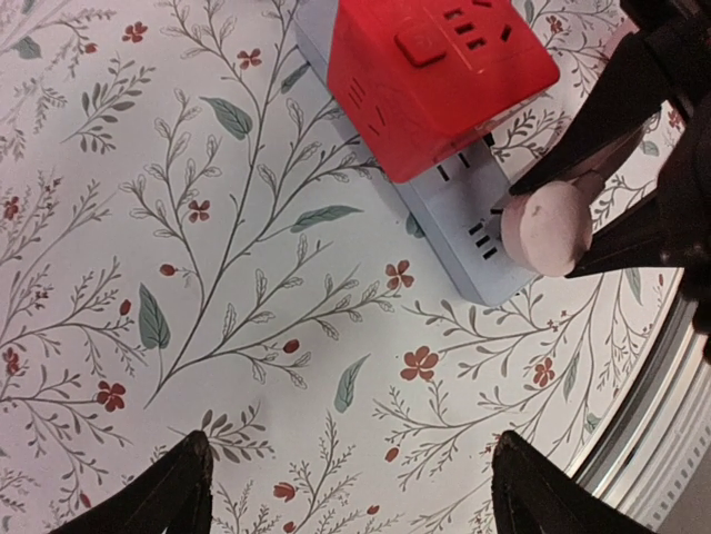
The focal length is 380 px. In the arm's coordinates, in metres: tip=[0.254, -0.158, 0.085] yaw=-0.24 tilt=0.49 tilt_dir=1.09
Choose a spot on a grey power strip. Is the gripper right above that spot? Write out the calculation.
Grey power strip: at (450, 199)
Spot straight below the gripper: (331, 377)
Gap right in the picture ≈ 0.050 m
Gap up in the picture ≈ 0.082 m
Picture right, in the arm's axes = (cos(yaw), sin(yaw)) = (cos(-0.24), sin(-0.24)) = (0.971, -0.238)
Picture up, in the arm's axes = (-sin(yaw), cos(yaw)) = (0.238, 0.971)
Move = gap right · picture right + gap up · picture up = 0.050 · (0.971, -0.238) + 0.082 · (0.238, 0.971) = (0.068, 0.068) m
New position = tip + move = (0.254, -0.158) + (0.068, 0.068) = (0.322, -0.090) m
Distance to move = √(0.068² + 0.068²) = 0.096 m
Lined up (within 0.02 m)? 0.096 ≥ 0.02, so no
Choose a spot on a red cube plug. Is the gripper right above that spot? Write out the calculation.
Red cube plug: at (426, 72)
Spot straight below the gripper: (331, 377)
Gap right in the picture ≈ 0.020 m
Gap up in the picture ≈ 0.108 m
Picture right, in the arm's axes = (cos(yaw), sin(yaw)) = (cos(-0.24), sin(-0.24)) = (0.971, -0.238)
Picture up, in the arm's axes = (-sin(yaw), cos(yaw)) = (0.238, 0.971)
Move = gap right · picture right + gap up · picture up = 0.020 · (0.971, -0.238) + 0.108 · (0.238, 0.971) = (0.045, 0.100) m
New position = tip + move = (0.254, -0.158) + (0.045, 0.100) = (0.299, -0.058) m
Distance to move = √(0.045² + 0.100²) = 0.110 m
Lined up (within 0.02 m)? 0.110 ≥ 0.02, so no
